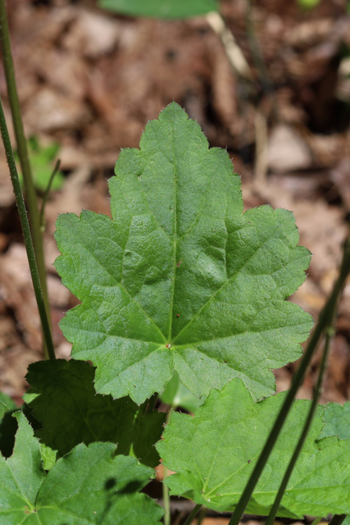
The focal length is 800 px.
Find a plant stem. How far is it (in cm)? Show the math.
Pixel: (47, 194)
Edge pixels: (41, 230), (57, 159)
Size in the image = √((57 − 41)² + (230 − 159)²) = 73 px
Actual size ≈ 2.6 cm
Depth = focal length × actual size / size in the image = 800 × 2.6 / 73 = 28.5 cm
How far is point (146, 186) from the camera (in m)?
0.257
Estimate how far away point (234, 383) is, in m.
0.241
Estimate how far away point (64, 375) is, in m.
0.253
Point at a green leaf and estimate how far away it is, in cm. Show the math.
Pixel: (181, 272)
Edge pixels: (147, 125), (208, 390)
Size in the image = √((208 − 147)² + (390 − 125)²) = 272 px
Actual size ≈ 8.7 cm
Depth = focal length × actual size / size in the image = 800 × 8.7 / 272 = 25.6 cm
